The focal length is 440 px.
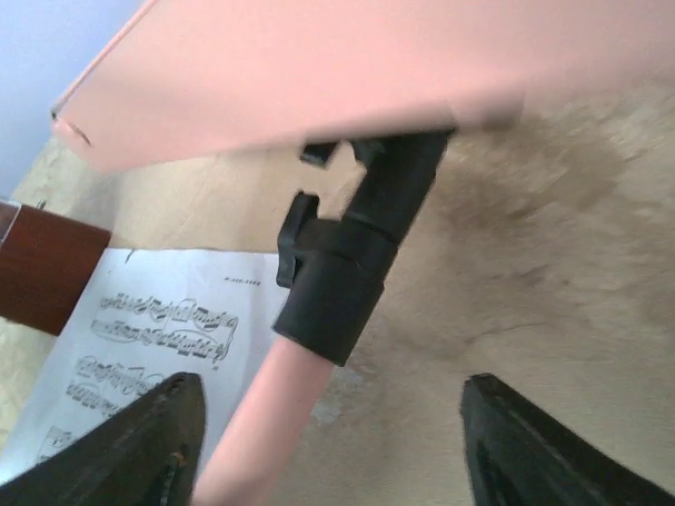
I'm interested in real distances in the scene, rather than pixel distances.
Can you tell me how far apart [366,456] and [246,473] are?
0.210 ft

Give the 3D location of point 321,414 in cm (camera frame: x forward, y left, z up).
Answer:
(19.2, 0.7, -7.1)

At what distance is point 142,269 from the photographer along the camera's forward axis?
310 mm

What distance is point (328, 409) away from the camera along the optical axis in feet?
0.627

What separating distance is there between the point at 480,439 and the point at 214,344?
183 millimetres

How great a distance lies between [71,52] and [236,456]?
2.061ft

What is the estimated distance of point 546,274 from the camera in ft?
0.539

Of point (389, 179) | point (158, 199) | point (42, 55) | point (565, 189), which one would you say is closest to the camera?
point (389, 179)

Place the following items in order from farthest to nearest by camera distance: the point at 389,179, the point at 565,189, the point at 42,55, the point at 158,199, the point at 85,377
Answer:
the point at 42,55 → the point at 158,199 → the point at 85,377 → the point at 565,189 → the point at 389,179

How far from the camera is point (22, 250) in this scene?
12.14 inches

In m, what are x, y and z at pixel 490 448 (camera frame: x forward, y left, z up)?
(0.083, -0.029, -0.037)

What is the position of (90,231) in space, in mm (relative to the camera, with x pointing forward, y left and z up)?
(343, 198, 17)

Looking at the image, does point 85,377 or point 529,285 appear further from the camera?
point 85,377

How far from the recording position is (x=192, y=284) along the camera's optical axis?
272mm

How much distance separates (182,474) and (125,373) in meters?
0.212

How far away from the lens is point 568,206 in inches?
6.66

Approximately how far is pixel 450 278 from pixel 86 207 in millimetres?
362

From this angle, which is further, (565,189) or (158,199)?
(158,199)

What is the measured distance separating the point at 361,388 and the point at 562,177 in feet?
0.392

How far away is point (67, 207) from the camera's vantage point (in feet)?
1.396

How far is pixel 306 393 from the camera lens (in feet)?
0.438

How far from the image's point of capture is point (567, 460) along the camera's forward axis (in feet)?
0.194
